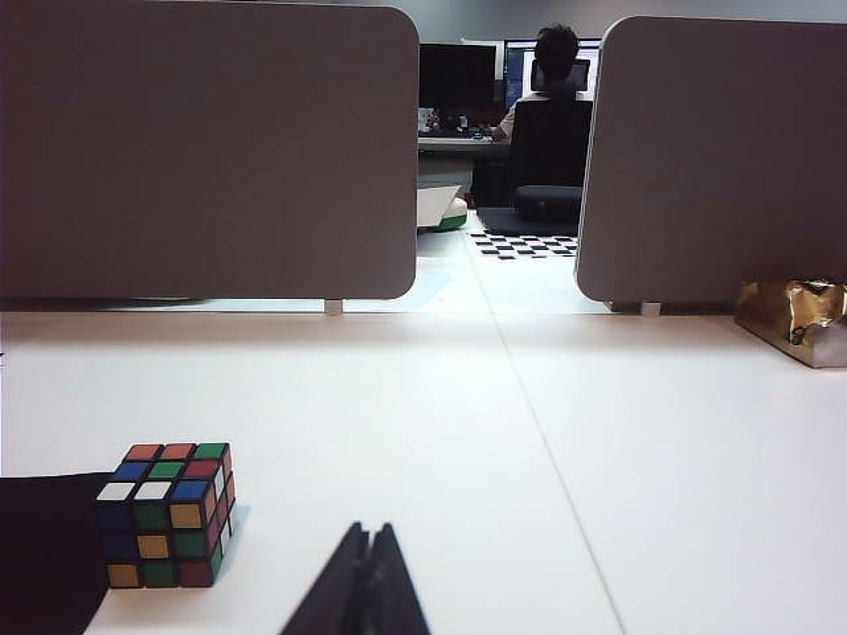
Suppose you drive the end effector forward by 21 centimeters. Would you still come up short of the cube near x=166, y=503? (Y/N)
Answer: N.
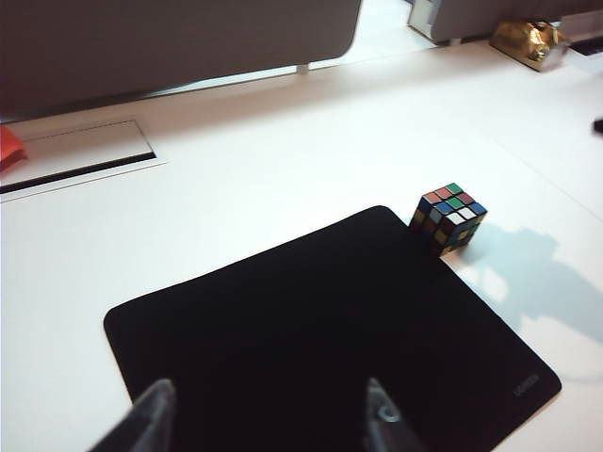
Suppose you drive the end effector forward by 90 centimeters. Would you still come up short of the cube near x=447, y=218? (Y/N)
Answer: N.
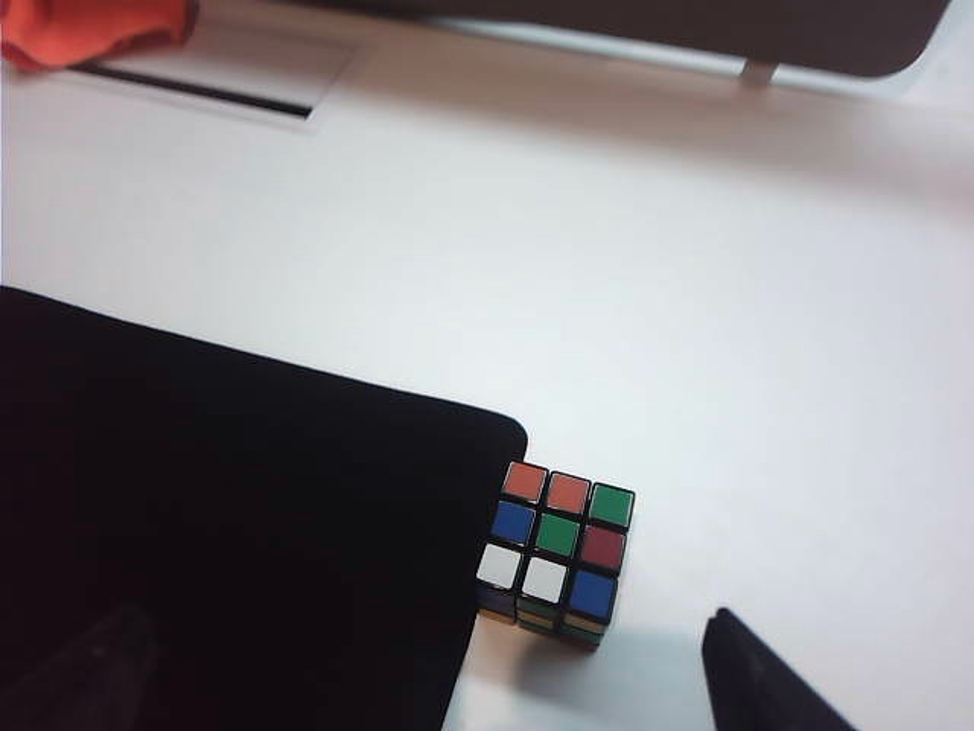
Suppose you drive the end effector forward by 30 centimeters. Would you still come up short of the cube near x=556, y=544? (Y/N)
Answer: N.
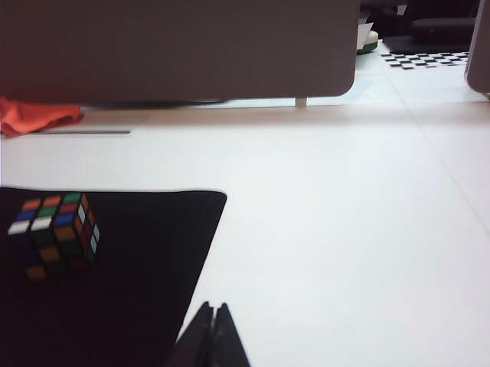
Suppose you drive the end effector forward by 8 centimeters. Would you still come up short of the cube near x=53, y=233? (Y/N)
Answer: Y.
